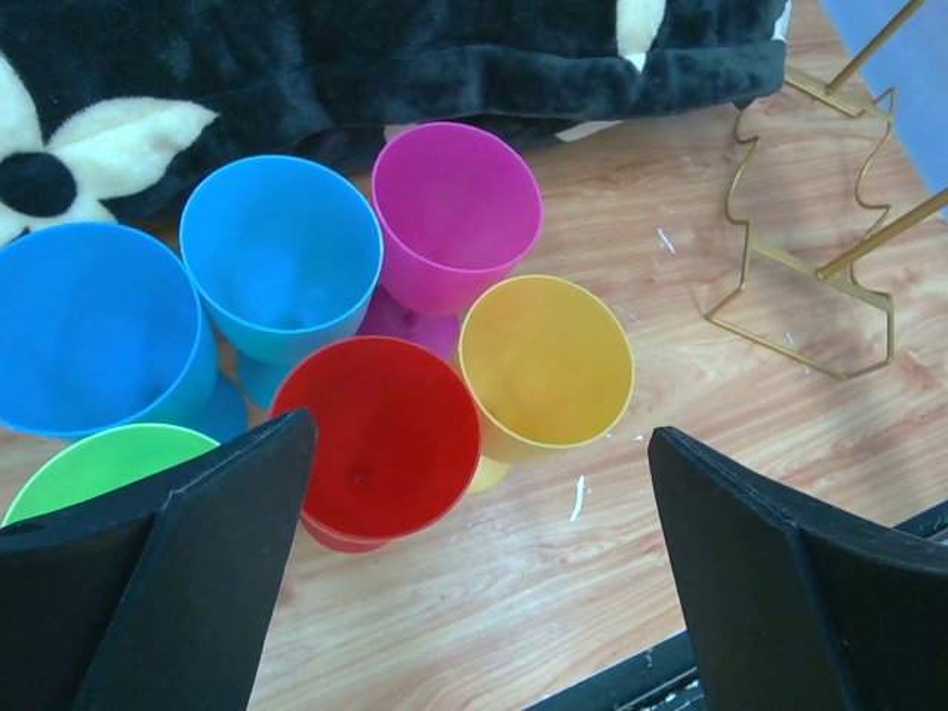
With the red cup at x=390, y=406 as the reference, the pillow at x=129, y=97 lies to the left in the picture.
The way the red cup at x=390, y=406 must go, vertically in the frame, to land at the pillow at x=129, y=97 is up.
